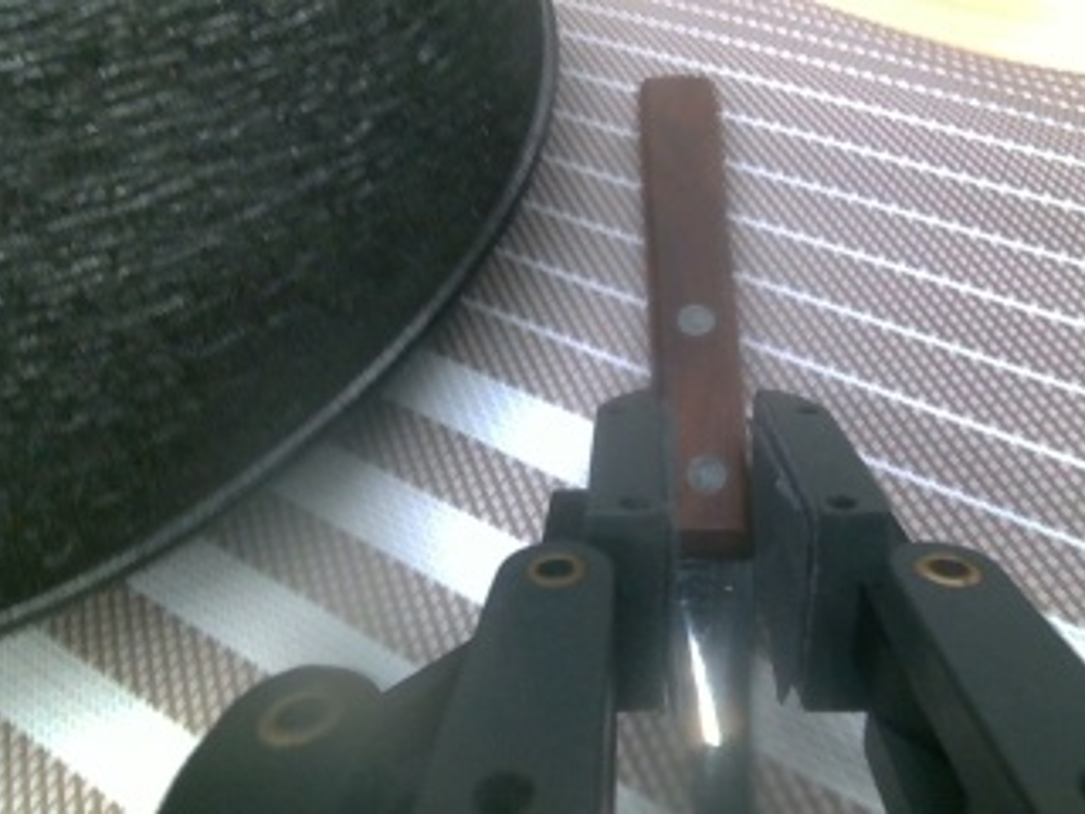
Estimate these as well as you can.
Q: depth from camera for the black textured plate
Reply in plain English.
A: The camera's distance to the black textured plate comes out to 14.7 cm.
Q: How broad is the brown wooden handle? Reply in plain English.
A: The width across the brown wooden handle works out to 1.2 cm.
Q: Estimate the camera's range to the brown wooden handle. Reply in plain English.
A: The distance between the lens and the brown wooden handle is 13.0 cm.
